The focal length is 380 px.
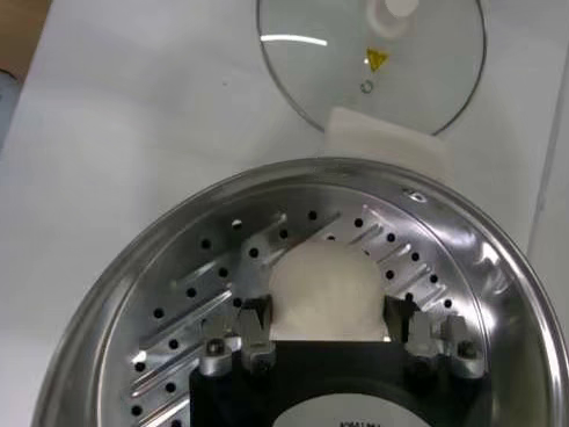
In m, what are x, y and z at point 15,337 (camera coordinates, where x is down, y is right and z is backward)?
(0.120, -0.261, -0.384)

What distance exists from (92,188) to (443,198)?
34.4 centimetres

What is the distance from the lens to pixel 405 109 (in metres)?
0.446

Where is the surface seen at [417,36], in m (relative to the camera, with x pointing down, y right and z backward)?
(-0.216, 0.163, -0.453)

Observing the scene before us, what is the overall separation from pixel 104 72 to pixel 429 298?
388mm

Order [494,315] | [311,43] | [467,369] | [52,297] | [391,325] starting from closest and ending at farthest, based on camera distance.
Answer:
[467,369] < [391,325] < [494,315] < [52,297] < [311,43]

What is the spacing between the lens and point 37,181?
1.295 feet

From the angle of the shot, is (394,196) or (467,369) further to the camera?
(394,196)

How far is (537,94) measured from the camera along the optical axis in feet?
1.549

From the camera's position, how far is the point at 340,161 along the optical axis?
8.13 inches

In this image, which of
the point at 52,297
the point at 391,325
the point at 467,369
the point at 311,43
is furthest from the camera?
the point at 311,43

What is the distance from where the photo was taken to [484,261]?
9.41 inches

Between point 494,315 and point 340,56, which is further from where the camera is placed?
point 340,56

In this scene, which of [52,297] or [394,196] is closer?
[394,196]

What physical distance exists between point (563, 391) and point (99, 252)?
1.332ft

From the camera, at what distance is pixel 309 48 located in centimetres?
43.9

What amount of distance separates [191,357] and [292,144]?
10.05 inches

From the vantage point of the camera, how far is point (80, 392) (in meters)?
0.214

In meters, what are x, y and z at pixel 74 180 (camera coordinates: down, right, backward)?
(-0.033, -0.213, -0.399)

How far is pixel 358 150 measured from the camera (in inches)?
8.92

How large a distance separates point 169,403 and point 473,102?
0.457 m

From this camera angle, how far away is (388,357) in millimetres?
149

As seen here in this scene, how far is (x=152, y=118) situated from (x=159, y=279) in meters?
0.219
